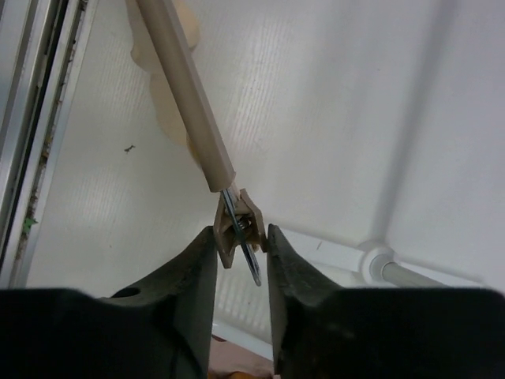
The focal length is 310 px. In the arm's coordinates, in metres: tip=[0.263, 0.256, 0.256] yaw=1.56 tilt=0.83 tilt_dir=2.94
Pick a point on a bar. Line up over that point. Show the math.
Bar: pixel (185, 87)
Where the gripper would land: (243, 231)
Gap right in the picture ≈ -0.026 m
Gap up in the picture ≈ 0.061 m
Picture right, in the arm's axes = (cos(yaw), sin(yaw)) = (cos(1.56), sin(1.56)) = (0.011, 1.000)
Picture up, in the arm's axes = (-sin(yaw), cos(yaw)) = (-1.000, 0.011)
Move = gap right × picture right + gap up × picture up = -0.026 × (0.011, 1.000) + 0.061 × (-1.000, 0.011) = (-0.061, -0.025) m
Goal = tip + move = (0.263, 0.256) + (-0.061, -0.025) = (0.202, 0.231) m
Distance to move = √((-0.061)² + (-0.025)²) = 0.066 m
Lined up before the move (within 0.02 m)? 0.066 ≥ 0.02, so no
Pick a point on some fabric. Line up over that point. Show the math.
Fabric: pixel (144, 54)
Where the gripper would land: (243, 231)
Gap right in the picture ≈ -0.073 m
Gap up in the picture ≈ 0.160 m
Picture right, in the arm's axes = (cos(yaw), sin(yaw)) = (cos(1.56), sin(1.56)) = (0.011, 1.000)
Picture up, in the arm's axes = (-sin(yaw), cos(yaw)) = (-1.000, 0.011)
Move = gap right × picture right + gap up × picture up = -0.073 × (0.011, 1.000) + 0.160 × (-1.000, 0.011) = (-0.161, -0.071) m
Goal = tip + move = (0.263, 0.256) + (-0.161, -0.071) = (0.102, 0.185) m
Distance to move = √((-0.161)² + (-0.071)²) = 0.176 m
Lined up before the move (within 0.02 m)? 0.176 ≥ 0.02, so no
